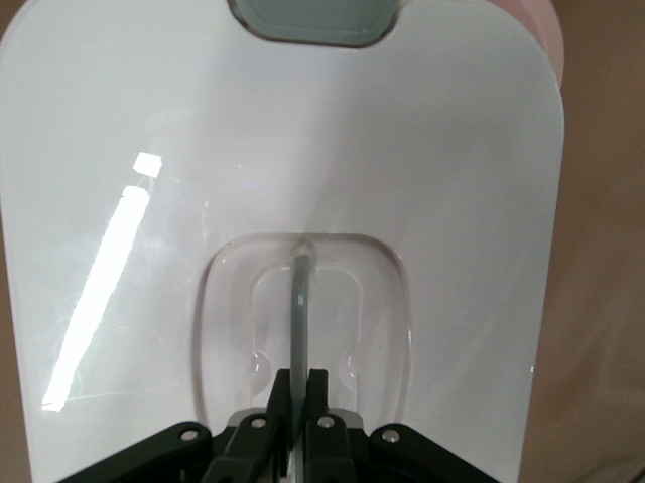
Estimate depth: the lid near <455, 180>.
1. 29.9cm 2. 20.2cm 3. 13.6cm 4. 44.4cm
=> 2
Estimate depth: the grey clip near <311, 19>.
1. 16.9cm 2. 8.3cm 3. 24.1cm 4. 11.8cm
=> 1
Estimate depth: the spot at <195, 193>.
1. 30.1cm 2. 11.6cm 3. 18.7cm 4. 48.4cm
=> 3
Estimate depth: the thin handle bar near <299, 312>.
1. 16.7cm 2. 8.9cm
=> 1
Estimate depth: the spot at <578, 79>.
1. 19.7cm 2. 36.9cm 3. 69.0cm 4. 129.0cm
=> 2
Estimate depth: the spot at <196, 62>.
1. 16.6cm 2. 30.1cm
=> 1
